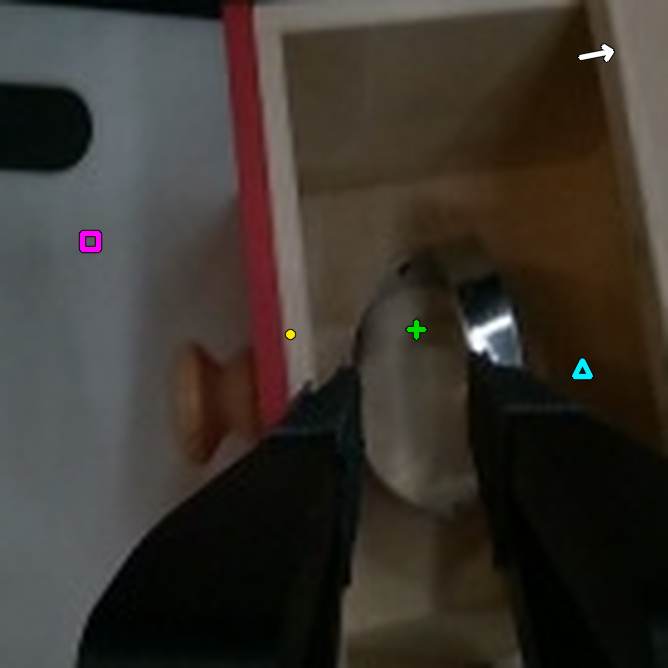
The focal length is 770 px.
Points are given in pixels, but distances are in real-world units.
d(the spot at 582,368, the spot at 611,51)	10.5 cm
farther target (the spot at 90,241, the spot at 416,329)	the spot at 90,241
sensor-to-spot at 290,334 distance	15.2 cm
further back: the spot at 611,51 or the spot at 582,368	the spot at 582,368
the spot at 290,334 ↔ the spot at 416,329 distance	5.8 cm
